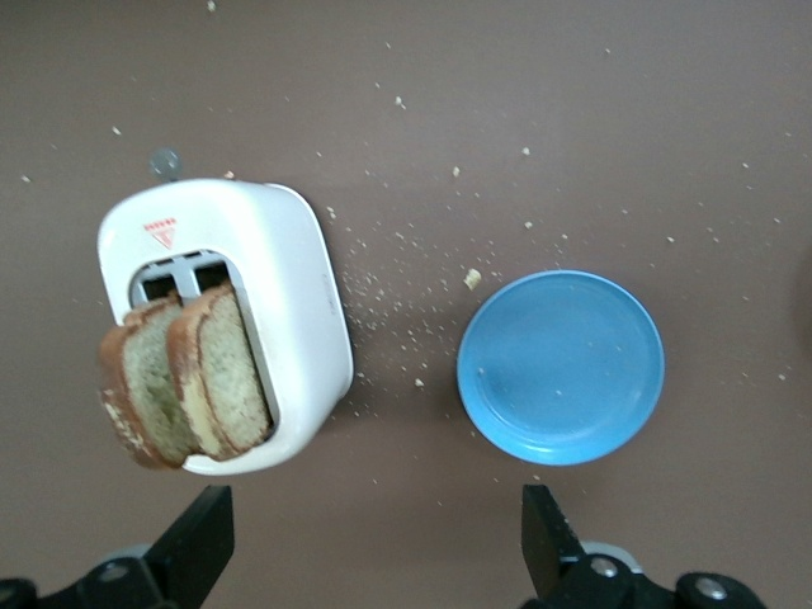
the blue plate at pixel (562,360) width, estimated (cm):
19.8
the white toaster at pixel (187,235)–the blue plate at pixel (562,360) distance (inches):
14.2
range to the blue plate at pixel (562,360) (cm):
49.5
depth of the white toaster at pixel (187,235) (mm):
341
